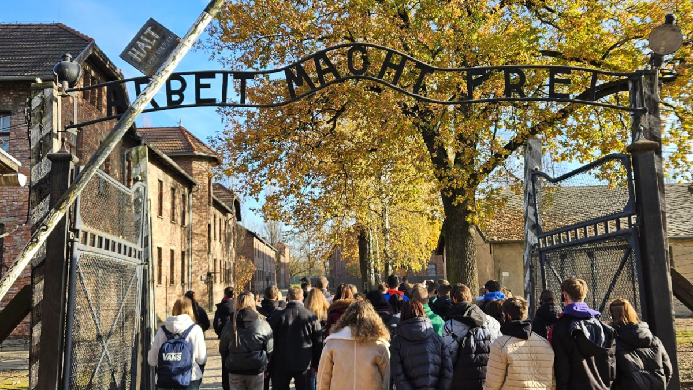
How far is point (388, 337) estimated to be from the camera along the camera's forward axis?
5.83 m

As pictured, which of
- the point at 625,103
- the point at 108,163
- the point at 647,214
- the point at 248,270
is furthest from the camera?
the point at 248,270

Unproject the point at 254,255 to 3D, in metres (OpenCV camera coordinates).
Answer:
(-10.96, 7.26, 74.44)

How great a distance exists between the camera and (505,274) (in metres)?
29.4

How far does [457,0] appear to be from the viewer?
15711 millimetres

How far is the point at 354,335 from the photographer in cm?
568

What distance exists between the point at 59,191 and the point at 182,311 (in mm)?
2124

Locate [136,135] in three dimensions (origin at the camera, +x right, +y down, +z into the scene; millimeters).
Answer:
(-8906, -2517, 26297)

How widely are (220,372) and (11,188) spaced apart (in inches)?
451

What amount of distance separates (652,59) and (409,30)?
31.0 feet

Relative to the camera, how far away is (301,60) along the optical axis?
717 centimetres

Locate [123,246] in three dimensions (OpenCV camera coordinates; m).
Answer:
(-2.87, 0.66, 8.02)

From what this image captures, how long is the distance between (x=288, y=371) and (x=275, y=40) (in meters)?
11.7

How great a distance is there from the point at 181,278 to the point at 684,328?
84.7 ft

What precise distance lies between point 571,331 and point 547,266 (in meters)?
4.71

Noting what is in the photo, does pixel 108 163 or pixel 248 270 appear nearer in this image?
pixel 108 163

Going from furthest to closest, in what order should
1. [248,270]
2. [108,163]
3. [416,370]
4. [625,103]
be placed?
1. [248,270]
2. [108,163]
3. [625,103]
4. [416,370]

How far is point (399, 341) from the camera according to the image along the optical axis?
18.7ft

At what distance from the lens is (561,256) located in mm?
9109

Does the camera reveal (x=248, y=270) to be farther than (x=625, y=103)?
Yes

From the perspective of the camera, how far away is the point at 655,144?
22.0 feet

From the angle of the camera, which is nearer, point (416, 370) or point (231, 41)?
point (416, 370)

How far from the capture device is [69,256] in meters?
6.16
